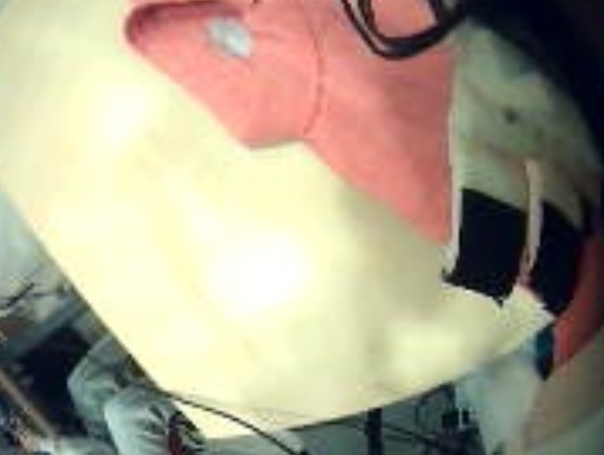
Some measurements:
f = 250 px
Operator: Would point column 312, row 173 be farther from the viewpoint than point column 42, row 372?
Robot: No.
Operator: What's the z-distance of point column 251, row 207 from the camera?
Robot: Approximately 22.2 centimeters.
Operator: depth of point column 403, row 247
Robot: 22.4 centimeters.
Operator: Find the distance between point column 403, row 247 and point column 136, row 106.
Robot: Around 26.3 centimeters, point to point.
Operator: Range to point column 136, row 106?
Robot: The camera is 20.7 centimeters from point column 136, row 106.
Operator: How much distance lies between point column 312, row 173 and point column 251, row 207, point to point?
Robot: My estimate is 5.7 centimeters.
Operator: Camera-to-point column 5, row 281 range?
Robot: About 121.2 centimeters.
